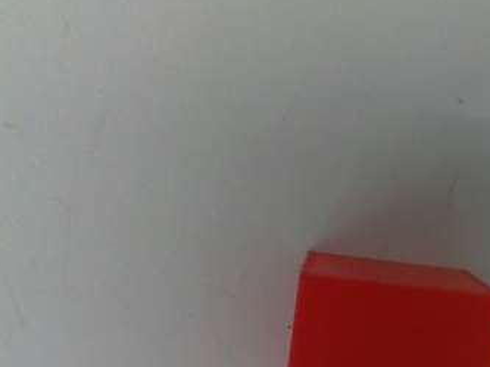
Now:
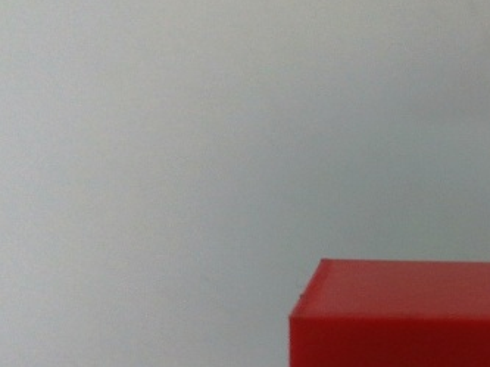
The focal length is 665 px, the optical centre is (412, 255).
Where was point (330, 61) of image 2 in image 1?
out of view
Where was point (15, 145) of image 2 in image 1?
out of view
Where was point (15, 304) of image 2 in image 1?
out of view
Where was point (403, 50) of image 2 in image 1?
out of view
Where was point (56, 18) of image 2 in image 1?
out of view
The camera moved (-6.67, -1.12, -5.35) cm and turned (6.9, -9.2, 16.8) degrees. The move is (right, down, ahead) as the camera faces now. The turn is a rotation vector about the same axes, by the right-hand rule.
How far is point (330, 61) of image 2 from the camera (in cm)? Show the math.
In image 1: out of view, so can't triangulate
Depth by eye ≈ 25.2 cm
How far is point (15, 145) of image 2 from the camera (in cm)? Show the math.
In image 1: out of view, so can't triangulate
Depth by eye ≈ 25.5 cm
